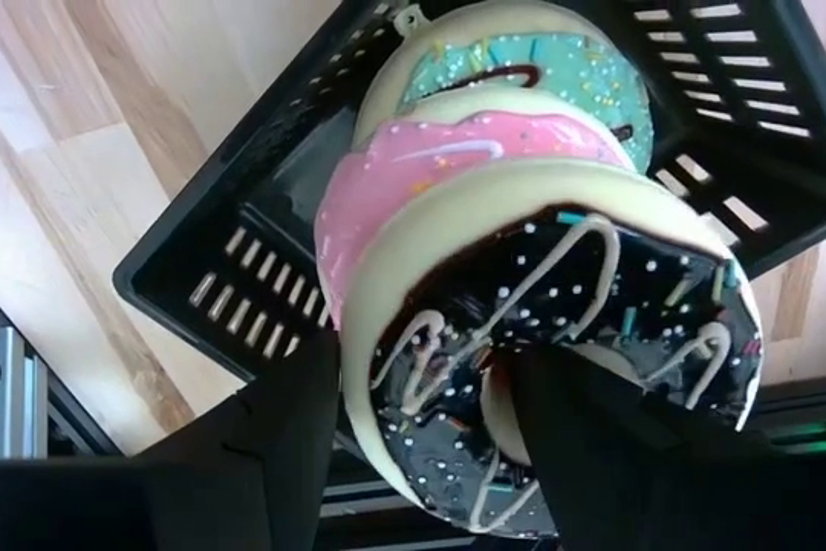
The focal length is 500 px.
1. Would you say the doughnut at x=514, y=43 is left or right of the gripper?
right
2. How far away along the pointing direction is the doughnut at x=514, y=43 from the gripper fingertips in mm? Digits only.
15
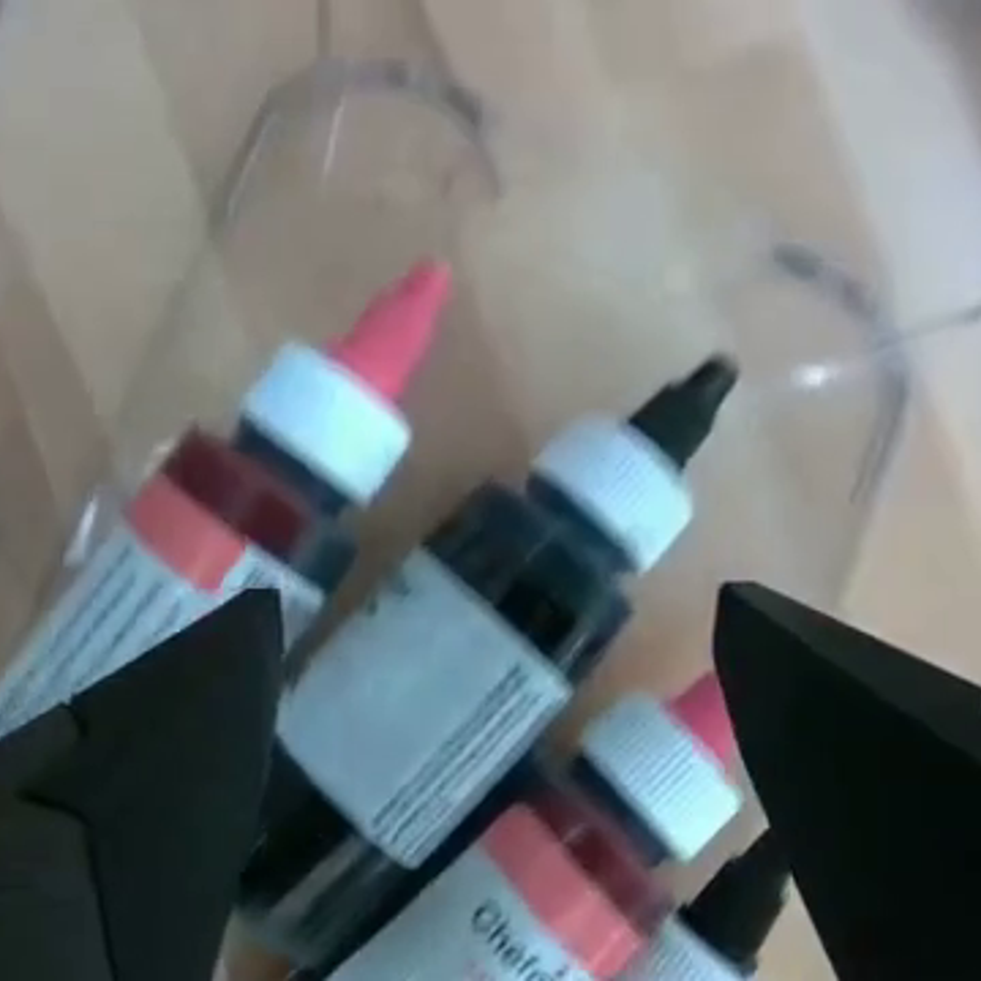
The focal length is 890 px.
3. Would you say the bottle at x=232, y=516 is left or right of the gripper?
left
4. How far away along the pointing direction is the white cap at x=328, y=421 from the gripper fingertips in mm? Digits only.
35
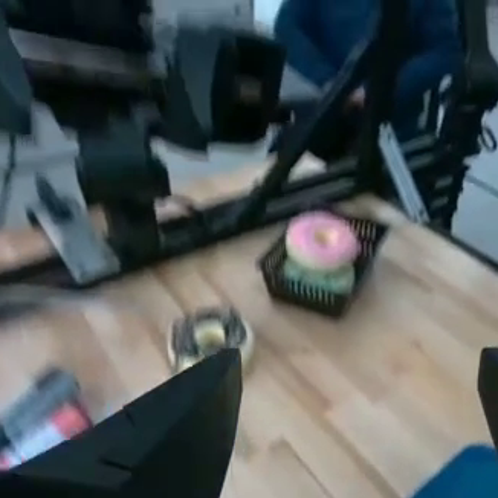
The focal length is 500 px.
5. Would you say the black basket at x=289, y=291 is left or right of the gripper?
left
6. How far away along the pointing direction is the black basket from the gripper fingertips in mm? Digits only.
412
